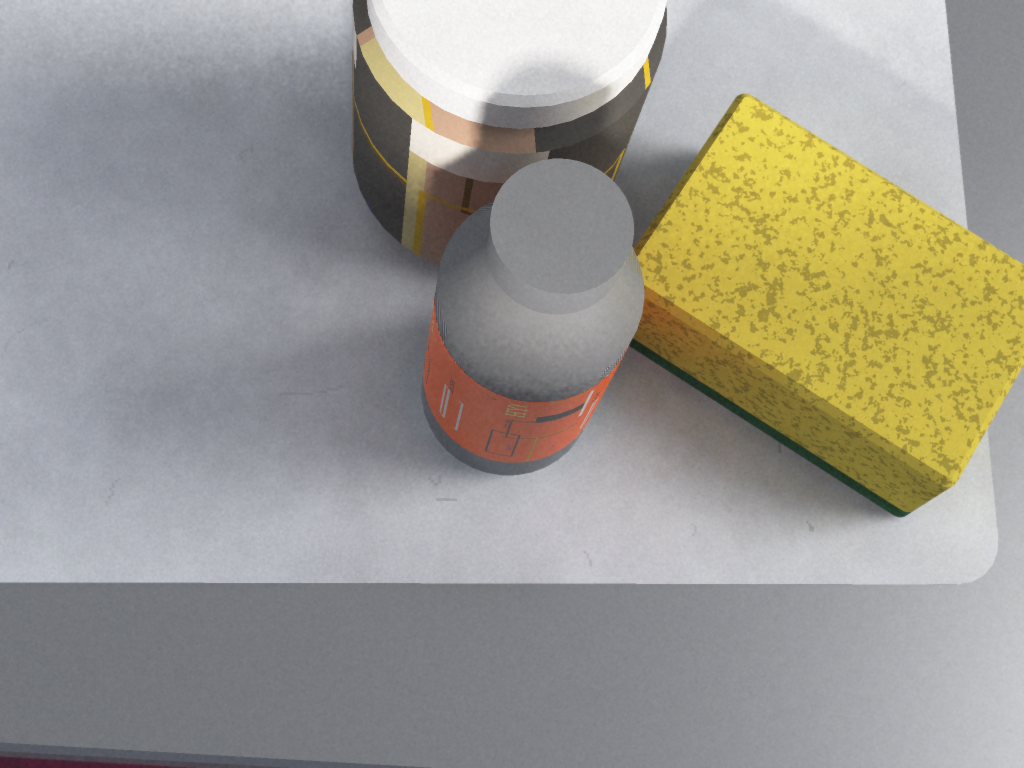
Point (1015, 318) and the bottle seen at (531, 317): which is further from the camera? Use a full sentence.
Of the two, point (1015, 318) and the bottle seen at (531, 317), the farther is point (1015, 318).
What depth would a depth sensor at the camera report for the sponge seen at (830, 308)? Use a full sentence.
The sponge seen at (830, 308) sits 429 mm from the camera.
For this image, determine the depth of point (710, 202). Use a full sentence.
The camera is separated from point (710, 202) by 435 mm.
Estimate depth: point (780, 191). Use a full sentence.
In this image, the depth of point (780, 191) is roughly 437 mm.
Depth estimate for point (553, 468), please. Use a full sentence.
Point (553, 468) lies at roughly 452 mm from the camera.
